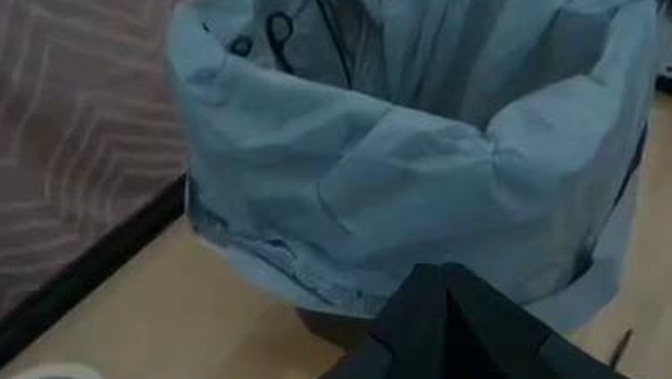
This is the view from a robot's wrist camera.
(1) How much more must the gripper move forward for its fingers to be level with the light grey bag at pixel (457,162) (cm)?
Solution: The light grey bag is 8.8 cm ahead.
(2) If I wanted my jaws lined up with the light grey bag, how far would I slide sideways (cm)?
Solution: About 1.1 cm right, I think.
